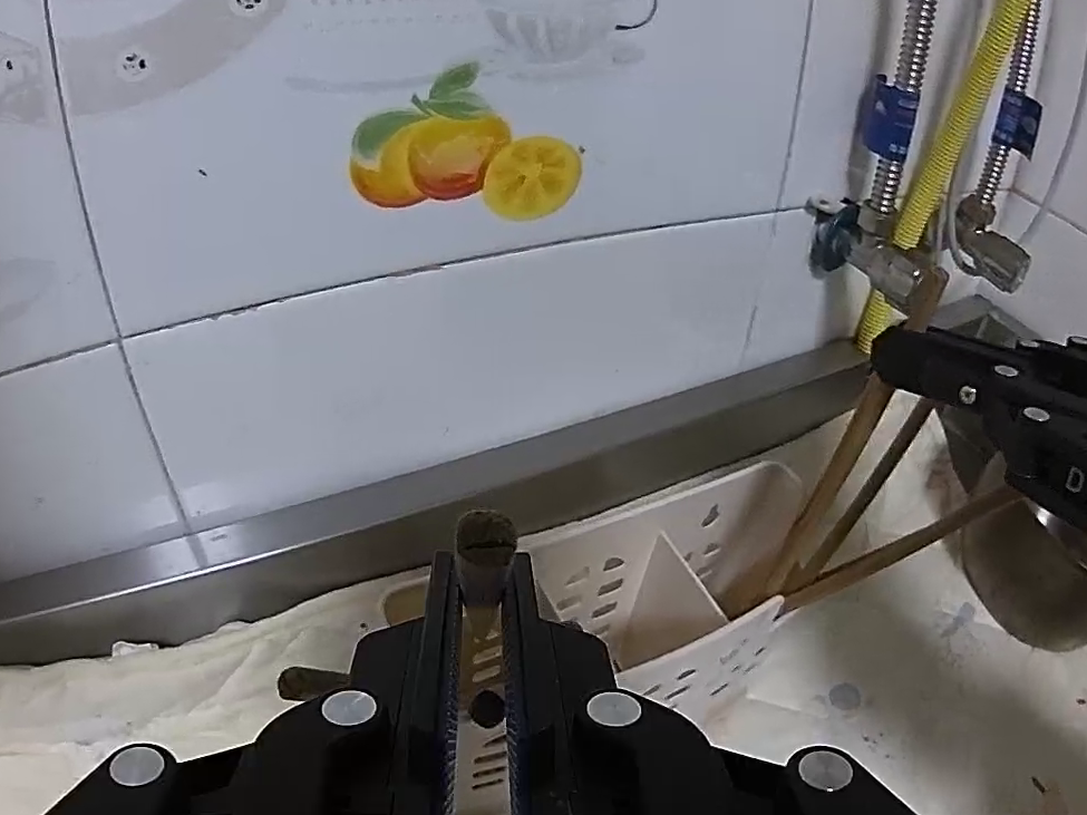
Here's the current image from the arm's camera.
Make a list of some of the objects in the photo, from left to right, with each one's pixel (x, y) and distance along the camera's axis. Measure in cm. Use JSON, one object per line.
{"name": "metal valve", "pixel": [846, 232], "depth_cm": 35.8}
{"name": "metal valve", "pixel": [993, 256], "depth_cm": 36.6}

